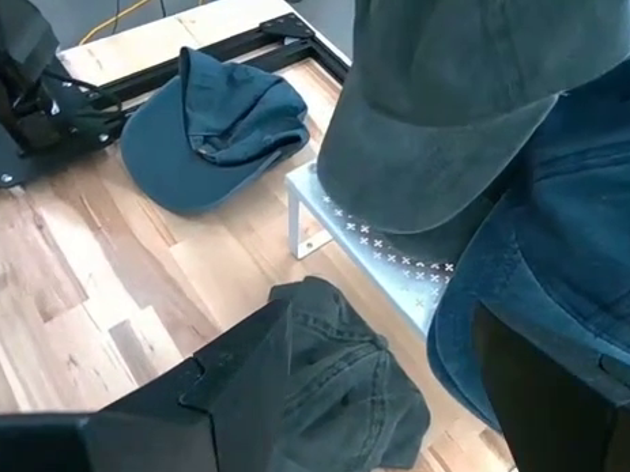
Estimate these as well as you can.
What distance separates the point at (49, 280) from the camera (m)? 0.458 m
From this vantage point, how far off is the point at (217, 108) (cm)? 56.0 cm
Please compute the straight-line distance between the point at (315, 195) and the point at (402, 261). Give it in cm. 8.9 cm
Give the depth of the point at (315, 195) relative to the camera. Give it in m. 0.358 m
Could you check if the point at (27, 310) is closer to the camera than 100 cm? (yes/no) yes
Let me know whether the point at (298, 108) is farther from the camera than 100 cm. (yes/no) no
